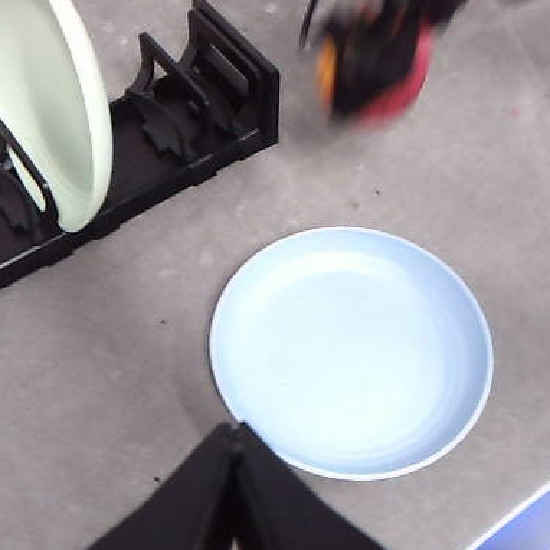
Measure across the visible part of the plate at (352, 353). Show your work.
Physical span ≈ 19.8 cm
Edges: (248, 261), (457, 442)
Apparent span = √((457 − 248)² + (442 − 261)²) = 276 px
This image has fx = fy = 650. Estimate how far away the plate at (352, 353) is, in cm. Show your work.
Depth = focal length × physical span ÷ apparent span = 650 × 19.8 ÷ 276 = 46.6 cm
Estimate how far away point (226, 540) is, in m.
0.110
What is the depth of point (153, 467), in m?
0.453
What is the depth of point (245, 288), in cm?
49.8
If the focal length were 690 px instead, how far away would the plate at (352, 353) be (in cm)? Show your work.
Depth = focal length × physical span ÷ apparent span = 690 × 19.8 ÷ 276 = 49.5 cm
